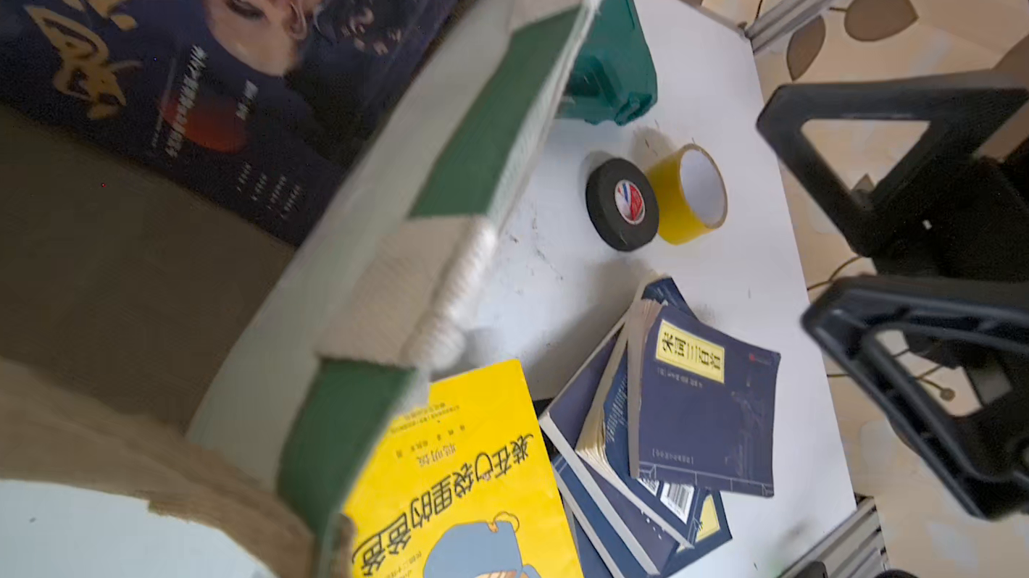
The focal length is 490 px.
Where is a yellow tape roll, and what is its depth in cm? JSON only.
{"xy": [688, 186], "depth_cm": 50.2}
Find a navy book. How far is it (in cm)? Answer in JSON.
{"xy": [708, 376], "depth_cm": 42.0}
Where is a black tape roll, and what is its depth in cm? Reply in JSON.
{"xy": [621, 201], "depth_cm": 47.7}
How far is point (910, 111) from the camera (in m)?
0.162
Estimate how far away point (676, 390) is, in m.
0.393
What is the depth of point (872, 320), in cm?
11.7
